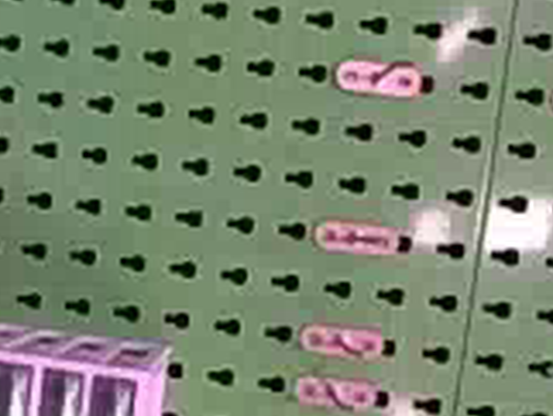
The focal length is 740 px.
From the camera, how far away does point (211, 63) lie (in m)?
0.744

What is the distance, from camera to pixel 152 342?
0.711 m

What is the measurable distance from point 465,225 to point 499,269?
0.053m

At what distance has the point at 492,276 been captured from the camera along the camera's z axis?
72.6 cm

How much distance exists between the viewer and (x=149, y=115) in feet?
2.428

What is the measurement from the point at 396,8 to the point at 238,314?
32.2 centimetres

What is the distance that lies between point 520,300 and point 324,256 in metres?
0.186

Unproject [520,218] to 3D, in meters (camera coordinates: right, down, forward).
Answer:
(0.223, 0.012, 0.728)

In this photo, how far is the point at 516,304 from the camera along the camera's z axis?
72.5 cm

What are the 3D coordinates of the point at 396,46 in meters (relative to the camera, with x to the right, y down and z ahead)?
(0.108, -0.148, 0.731)

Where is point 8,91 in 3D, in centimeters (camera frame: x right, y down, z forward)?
(-27.1, -11.9, 73.5)

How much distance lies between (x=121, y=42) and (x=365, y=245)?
304 millimetres

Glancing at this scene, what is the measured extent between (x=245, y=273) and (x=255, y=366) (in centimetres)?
9.2

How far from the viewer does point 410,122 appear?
728 millimetres

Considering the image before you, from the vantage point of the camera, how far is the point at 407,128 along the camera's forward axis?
2.388 ft

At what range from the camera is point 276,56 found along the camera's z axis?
72.7 cm

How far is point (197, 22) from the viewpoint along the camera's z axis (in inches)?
28.57

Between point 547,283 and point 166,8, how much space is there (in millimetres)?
450
